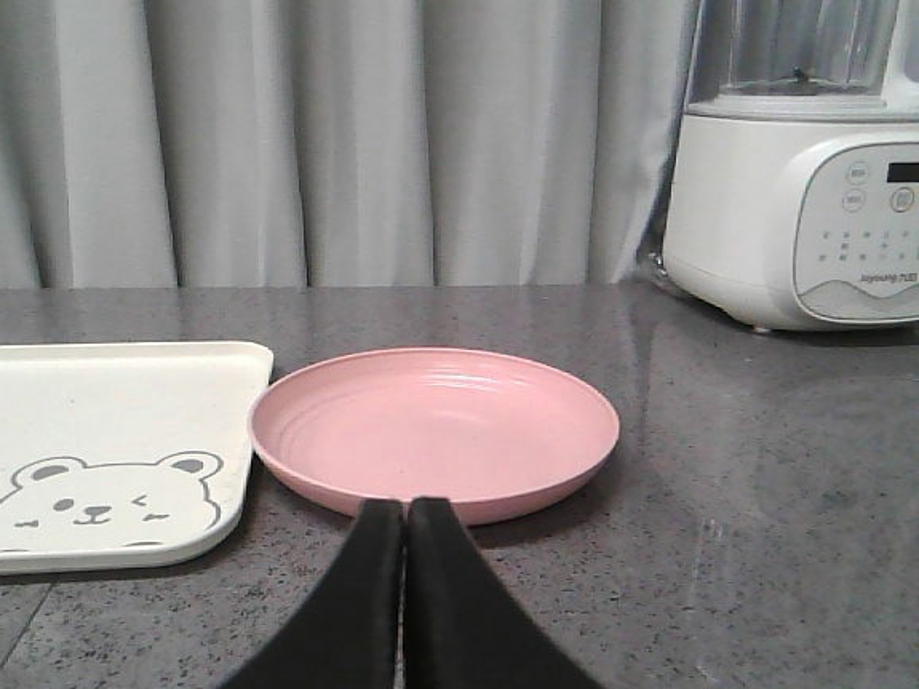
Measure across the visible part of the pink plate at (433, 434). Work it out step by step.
Physical span ≈ 18.9 cm
Endpoints: (250, 419), (614, 449)
Span in the image = √((614 - 250)² + (449 - 419)²) = 365 px
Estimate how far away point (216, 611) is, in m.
0.315
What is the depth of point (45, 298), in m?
0.758
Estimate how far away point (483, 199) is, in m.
0.791
